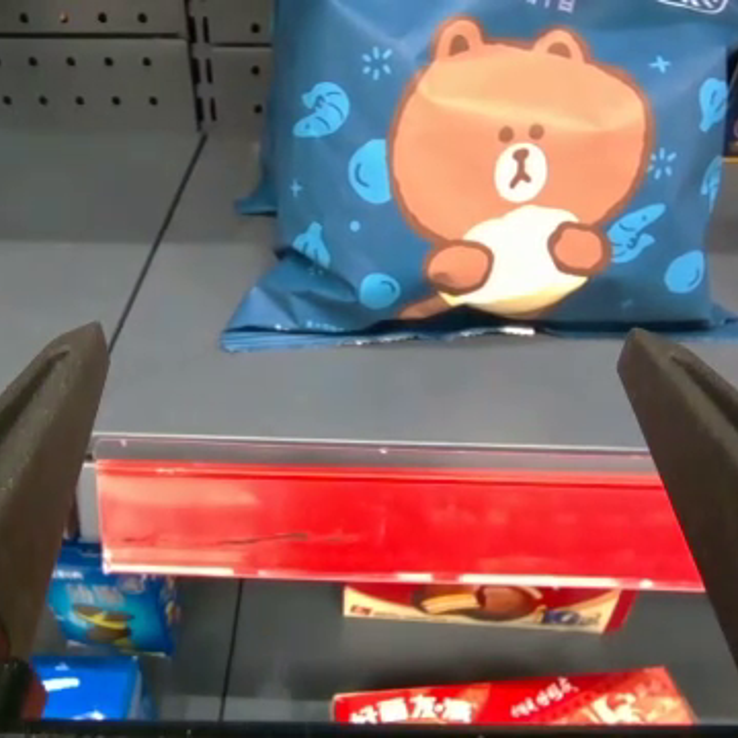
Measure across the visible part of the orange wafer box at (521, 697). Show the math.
Physical size ≈ 25.1 cm
Endpoints: (335, 697), (683, 697)
Size in pixels = 683 - 335 = 348 px
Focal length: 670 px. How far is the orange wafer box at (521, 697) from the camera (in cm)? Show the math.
Distance = focal length × physical size / size in pixels = 670 × 25.1 / 348 = 48.3 cm
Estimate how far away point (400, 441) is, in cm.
23.2
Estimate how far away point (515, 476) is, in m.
0.23
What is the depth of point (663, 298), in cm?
26.7
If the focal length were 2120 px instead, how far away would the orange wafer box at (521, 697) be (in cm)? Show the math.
Distance = focal length × physical size / size in pixels = 2120 × 25.1 / 348 = 152.9 cm
